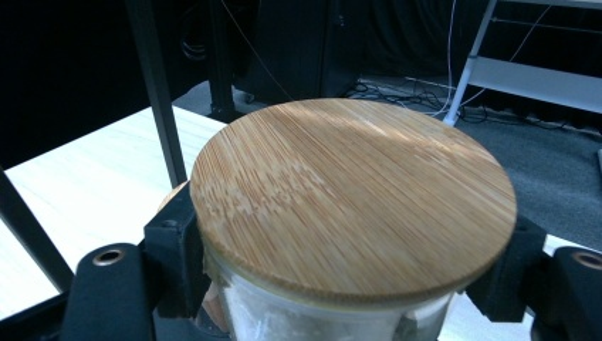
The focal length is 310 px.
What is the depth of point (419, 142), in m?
0.086
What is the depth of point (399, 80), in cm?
204.8
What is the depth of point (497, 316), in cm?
7.3
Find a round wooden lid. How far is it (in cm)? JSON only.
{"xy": [354, 201], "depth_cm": 6.8}
